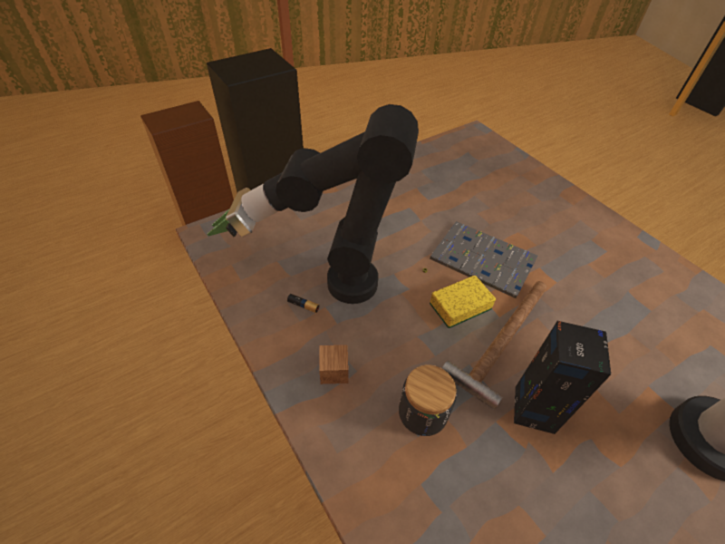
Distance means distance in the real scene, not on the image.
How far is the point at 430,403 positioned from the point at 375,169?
0.36 m

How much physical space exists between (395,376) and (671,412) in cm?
47.8

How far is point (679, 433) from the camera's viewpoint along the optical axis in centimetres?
71.5

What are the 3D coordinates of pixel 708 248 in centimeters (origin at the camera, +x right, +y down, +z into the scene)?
(175.7, -11.7, 223.0)

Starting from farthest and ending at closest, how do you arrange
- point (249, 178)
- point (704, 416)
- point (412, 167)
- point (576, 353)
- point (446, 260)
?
point (249, 178) > point (412, 167) > point (446, 260) > point (704, 416) > point (576, 353)

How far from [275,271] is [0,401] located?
1.39 metres

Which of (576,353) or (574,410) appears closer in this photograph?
(576,353)

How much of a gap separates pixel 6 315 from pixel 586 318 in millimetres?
2178

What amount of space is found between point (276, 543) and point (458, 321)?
97.8cm

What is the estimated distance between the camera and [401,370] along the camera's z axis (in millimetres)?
802

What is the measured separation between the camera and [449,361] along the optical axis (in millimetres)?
793

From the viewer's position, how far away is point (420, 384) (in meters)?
0.68

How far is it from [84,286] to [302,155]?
1641 millimetres

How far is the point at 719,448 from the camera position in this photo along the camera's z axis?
0.68m

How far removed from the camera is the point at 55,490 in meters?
1.41

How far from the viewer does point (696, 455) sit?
689 mm

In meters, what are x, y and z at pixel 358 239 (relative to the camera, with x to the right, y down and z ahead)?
(-0.007, -0.057, 0.783)

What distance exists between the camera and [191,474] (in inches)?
57.32

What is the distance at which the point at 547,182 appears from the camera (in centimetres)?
118.5

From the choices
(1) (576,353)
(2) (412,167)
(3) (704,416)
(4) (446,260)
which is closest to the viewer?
(1) (576,353)

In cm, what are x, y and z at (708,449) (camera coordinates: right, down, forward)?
(54.2, 27.8, 68.8)

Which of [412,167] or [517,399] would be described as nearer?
[517,399]
